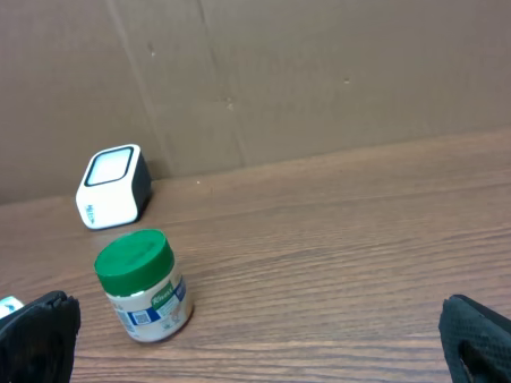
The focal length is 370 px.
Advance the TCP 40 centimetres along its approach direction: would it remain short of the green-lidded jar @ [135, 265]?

no

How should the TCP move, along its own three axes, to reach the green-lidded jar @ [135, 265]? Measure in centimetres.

left by 11.0 centimetres / down by 12.2 centimetres / forward by 17.5 centimetres

